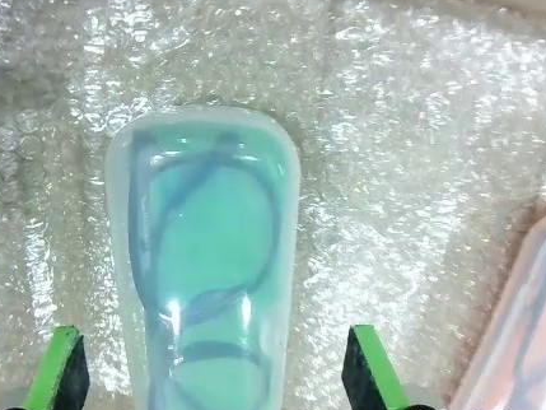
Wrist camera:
distance camera to the mint green case located at <203, 288> - 16 centimeters.
camera-to-spot at <232, 213> distance - 15 centimeters.
the spot at <194, 61> distance from viewpoint - 14 centimeters.
straight-line distance the spot at <232, 124> to the mint green case located at <203, 288> - 6 centimeters.
distance camera to the spot at <106, 299> - 18 centimeters.
